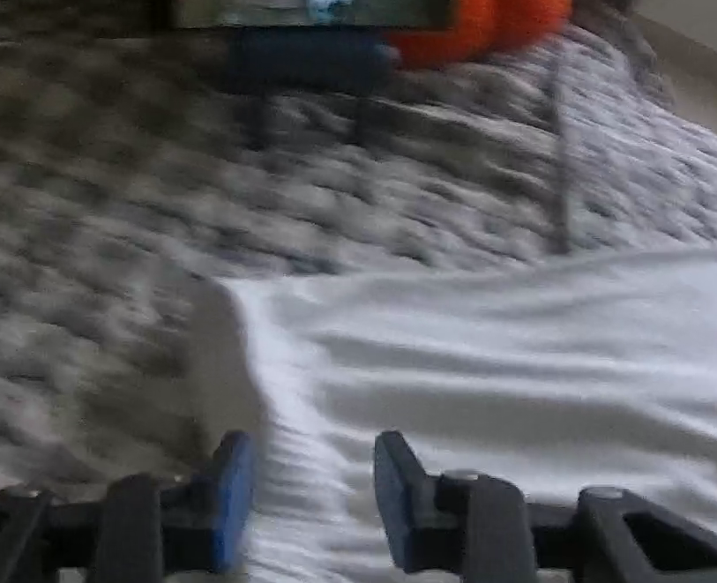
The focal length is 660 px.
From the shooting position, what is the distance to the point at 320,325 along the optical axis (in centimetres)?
23.4

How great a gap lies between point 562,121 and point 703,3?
74.58 inches

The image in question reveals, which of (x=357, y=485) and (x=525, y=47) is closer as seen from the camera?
(x=357, y=485)

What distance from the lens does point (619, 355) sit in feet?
0.80

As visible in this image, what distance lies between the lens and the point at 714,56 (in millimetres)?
1832

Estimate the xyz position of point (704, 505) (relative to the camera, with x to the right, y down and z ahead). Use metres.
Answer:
(0.118, 0.072, 0.193)

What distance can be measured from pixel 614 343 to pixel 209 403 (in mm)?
155

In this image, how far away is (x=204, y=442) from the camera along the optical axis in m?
0.20

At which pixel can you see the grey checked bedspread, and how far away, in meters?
(54,217), 0.262 meters

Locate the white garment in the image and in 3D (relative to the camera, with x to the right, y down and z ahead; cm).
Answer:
(627, 376), at (10.0, 3.1, 23.0)

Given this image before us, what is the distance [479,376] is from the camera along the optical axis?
0.758 feet

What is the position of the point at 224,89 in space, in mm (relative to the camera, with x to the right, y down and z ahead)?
(-72, -110, 343)

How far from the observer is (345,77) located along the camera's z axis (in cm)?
30.7

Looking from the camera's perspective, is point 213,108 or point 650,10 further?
point 650,10

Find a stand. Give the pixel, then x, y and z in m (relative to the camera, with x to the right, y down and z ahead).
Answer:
[309,62], at (-0.022, -0.108, 0.297)

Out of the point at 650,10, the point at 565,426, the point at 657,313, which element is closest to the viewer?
the point at 565,426

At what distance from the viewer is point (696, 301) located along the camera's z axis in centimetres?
27.1

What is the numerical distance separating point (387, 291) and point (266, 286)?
0.159 ft

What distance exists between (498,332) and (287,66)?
0.15m

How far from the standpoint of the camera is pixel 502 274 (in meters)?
0.27
